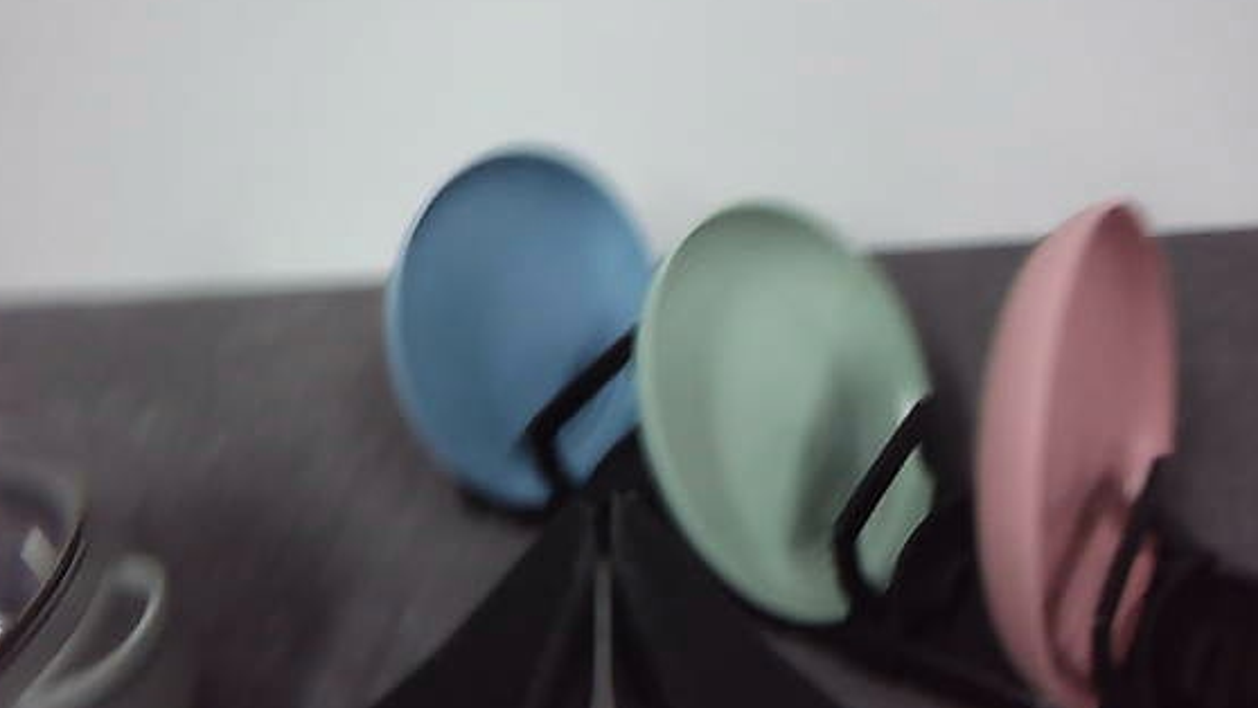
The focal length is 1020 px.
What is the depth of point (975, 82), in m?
0.706
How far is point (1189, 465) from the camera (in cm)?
53.8
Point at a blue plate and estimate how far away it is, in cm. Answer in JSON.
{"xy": [521, 273], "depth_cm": 58.4}
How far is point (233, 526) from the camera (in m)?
0.630
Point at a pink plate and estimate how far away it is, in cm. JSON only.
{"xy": [1078, 404], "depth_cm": 44.0}
